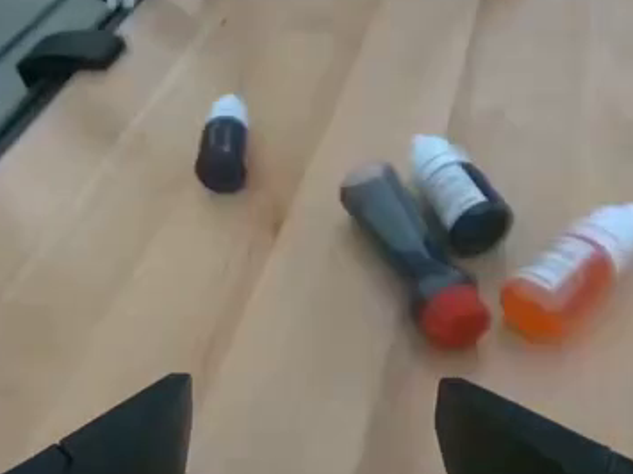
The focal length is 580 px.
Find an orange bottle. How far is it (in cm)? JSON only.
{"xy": [569, 271], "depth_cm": 14.7}
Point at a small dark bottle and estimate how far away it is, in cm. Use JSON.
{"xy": [223, 147], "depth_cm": 21.7}
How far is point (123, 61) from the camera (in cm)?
31.0
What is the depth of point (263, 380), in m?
0.164
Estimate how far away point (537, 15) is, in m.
0.253
